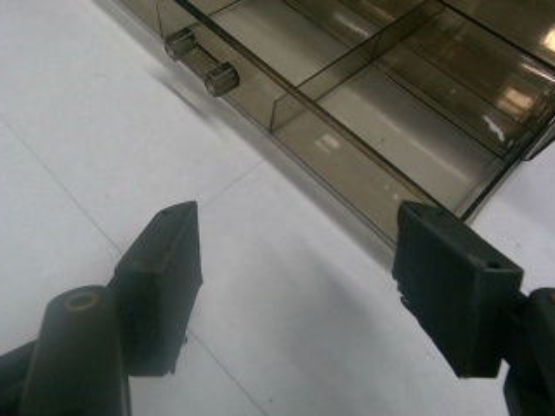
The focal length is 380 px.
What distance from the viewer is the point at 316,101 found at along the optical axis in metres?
0.165

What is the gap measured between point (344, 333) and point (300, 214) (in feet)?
0.143

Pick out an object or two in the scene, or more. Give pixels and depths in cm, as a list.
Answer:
- smoky box (436, 78): 17.8 cm

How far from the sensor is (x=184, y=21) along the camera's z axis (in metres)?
0.148

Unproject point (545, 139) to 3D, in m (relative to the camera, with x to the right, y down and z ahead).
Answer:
(0.106, -0.027, 0.152)

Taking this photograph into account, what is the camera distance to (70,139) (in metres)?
0.140

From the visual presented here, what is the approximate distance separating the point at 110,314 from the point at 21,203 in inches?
3.64

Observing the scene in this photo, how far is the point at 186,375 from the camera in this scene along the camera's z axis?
108 mm

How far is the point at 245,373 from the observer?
0.361ft

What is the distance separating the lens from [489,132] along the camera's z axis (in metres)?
0.169

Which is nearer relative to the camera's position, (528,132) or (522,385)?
(522,385)

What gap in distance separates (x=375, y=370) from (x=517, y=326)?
0.199 ft

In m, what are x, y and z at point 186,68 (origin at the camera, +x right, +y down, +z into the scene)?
(-0.040, -0.062, 0.165)

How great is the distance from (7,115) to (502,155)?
202 mm

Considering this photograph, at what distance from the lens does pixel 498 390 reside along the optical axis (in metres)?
0.118

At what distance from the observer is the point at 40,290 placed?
4.43 inches

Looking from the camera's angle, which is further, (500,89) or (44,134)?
(500,89)
